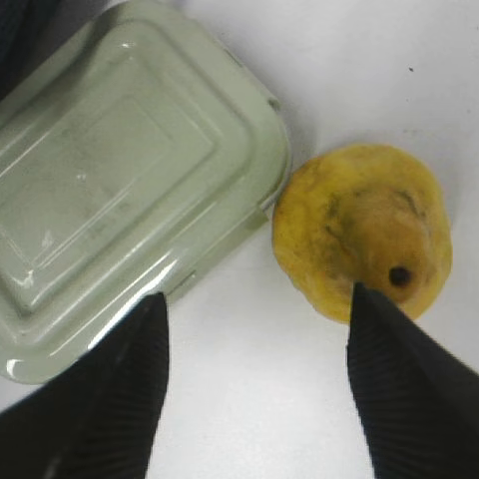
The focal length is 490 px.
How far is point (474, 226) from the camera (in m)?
0.223
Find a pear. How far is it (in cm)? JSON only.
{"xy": [361, 225], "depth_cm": 15.4}
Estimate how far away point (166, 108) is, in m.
0.182
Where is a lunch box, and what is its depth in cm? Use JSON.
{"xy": [103, 191], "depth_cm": 18.0}
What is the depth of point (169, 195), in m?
0.177
